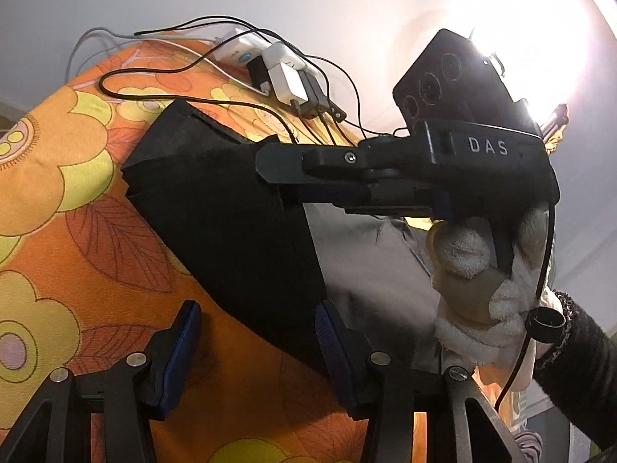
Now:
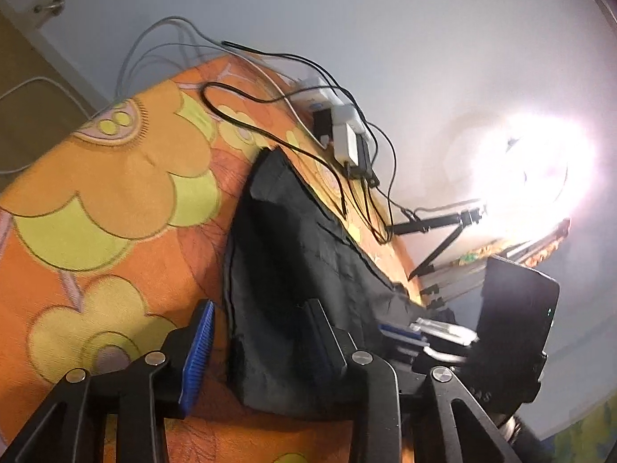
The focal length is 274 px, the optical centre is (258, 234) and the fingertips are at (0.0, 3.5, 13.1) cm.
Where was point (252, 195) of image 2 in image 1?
[142, 156]
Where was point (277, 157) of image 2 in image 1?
[175, 110]
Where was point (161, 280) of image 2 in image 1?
[49, 265]
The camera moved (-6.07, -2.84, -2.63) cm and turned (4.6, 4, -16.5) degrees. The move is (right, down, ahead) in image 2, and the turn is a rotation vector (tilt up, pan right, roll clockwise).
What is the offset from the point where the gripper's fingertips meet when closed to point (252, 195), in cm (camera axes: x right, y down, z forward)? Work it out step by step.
Match in image 1: (142, 156)
Lens distortion: large, but it has little effect on this depth
Without the rotation = (142, 156) rotated by (-4.6, -4, 16.5) degrees = (146, 145)
Disparity in x = 146 - 252 = -106 px
Pixels from centre = 146 - 258 = -112 px
Depth = (focal length · move right - pixels from centre · move ahead) / disparity = (274 · (-6.07) - (-112) · (-2.63)) / (-106) = (-1663.18 - 294.56) / (-106) = -1957.74 / (-106) = 18.5 cm
Right of the camera = (x - centre x) · depth / focal length = (252 - 258) · 18.5 / 274 = -0.4 cm
Down from the camera = (y - centre y) · depth / focal length = (195 - 234) · 18.5 / 274 = -2.6 cm
From the fingertips = (right, down, depth) - fingertips = (-0.4, -2.6, 18.5) - (0.0, 3.5, 13.1) = (-0.4, -6.1, 5.4) cm
Between the fingers? no
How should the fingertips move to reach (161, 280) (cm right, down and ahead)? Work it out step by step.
Match in image 1: (49, 265)
Lens distortion: too large to triangulate
Estimated depth ≈ 11.8 cm
Right of the camera ≈ -4.4 cm
Down from the camera ≈ 2.1 cm
From the fingertips = (right, down, depth) - fingertips = (-4.4, 2.1, 11.8) - (0.0, 3.5, 13.1) = (-4.4, -1.4, -1.3) cm
Between the fingers? maybe
